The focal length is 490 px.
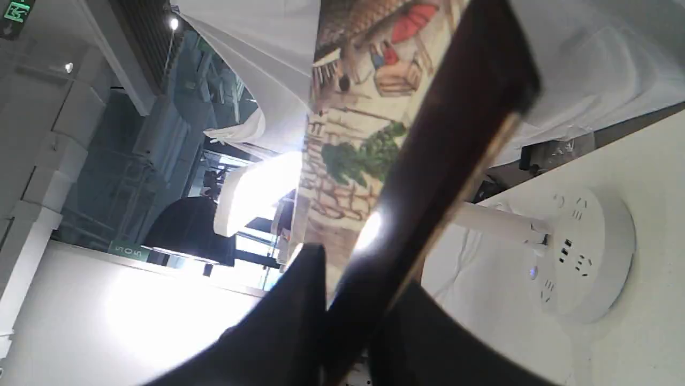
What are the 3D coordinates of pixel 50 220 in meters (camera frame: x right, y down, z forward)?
(-2.328, 0.445, 3.829)

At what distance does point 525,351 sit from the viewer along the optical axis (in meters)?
0.58

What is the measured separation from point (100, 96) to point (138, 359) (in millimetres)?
2269

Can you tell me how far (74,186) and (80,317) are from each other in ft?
4.26

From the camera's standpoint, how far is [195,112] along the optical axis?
632.6 centimetres

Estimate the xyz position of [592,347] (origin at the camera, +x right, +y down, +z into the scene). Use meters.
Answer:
(0.237, 0.177, 0.472)

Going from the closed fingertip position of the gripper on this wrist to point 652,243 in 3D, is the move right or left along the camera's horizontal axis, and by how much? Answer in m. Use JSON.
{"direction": "right", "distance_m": 0.270}

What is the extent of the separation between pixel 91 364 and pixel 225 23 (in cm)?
286.9

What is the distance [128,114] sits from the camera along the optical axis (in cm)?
509.5

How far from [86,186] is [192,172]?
1.68 meters

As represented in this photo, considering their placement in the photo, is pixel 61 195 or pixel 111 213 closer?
pixel 61 195

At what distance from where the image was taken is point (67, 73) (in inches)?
158.83

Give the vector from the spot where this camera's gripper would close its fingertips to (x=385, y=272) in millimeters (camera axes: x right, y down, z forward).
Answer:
(6, -11, -38)

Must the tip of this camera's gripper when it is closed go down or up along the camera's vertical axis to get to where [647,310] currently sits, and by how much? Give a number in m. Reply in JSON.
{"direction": "down", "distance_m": 0.096}

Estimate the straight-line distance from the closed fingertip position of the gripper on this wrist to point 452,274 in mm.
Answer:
775

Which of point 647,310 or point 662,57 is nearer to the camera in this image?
point 647,310

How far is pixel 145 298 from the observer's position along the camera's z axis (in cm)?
378.2

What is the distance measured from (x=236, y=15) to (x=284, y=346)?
197.4cm

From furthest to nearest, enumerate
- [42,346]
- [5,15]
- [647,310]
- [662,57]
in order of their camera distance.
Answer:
[42,346] > [5,15] > [662,57] > [647,310]

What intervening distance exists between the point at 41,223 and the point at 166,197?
2.06 m

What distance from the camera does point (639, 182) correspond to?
0.47 meters

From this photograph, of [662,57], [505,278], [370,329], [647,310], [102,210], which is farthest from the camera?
[102,210]

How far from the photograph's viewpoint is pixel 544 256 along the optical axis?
0.54m

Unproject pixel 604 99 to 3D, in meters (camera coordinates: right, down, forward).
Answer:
(0.895, -0.223, 1.698)

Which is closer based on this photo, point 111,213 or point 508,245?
point 508,245

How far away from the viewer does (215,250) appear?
12.111 feet

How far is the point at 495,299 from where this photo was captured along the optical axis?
0.69 meters
